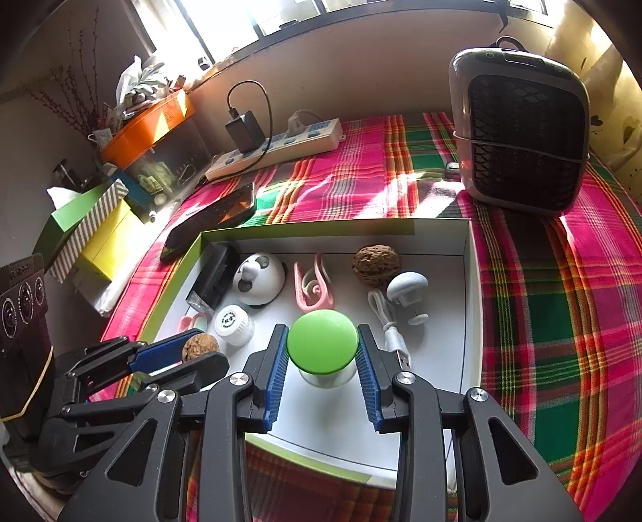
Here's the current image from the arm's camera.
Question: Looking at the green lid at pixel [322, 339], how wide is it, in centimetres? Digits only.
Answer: 3.2

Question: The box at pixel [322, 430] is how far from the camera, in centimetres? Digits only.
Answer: 11.9

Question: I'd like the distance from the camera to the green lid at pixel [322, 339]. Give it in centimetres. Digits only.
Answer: 10.8

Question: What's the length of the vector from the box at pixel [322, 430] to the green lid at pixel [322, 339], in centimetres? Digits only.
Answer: 6.1

